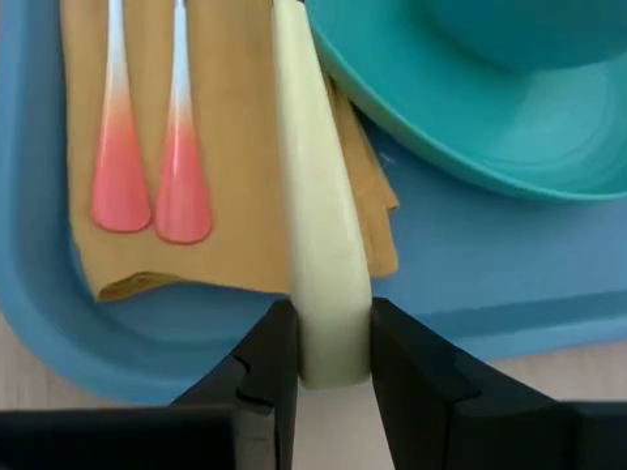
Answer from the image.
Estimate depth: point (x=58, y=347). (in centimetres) 12.2 centimetres
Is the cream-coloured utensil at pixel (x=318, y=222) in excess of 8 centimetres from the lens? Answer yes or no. yes
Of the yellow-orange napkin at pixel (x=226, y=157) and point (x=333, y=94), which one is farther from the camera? point (x=333, y=94)
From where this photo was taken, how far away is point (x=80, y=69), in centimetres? 16.6 centimetres
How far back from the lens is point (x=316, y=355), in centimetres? 9.9 centimetres
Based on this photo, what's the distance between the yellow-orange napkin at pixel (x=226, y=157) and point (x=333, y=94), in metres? 0.062 metres
